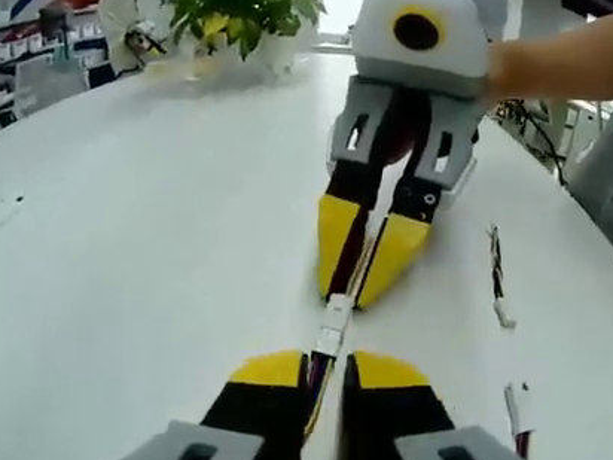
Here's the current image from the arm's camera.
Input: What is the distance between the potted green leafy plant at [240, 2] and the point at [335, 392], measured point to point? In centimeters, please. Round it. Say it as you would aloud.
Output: sixty-nine centimetres
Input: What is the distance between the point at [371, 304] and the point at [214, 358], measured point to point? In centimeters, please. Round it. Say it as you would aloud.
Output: eight centimetres
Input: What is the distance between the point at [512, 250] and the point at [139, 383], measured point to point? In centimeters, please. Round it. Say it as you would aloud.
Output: twenty-four centimetres
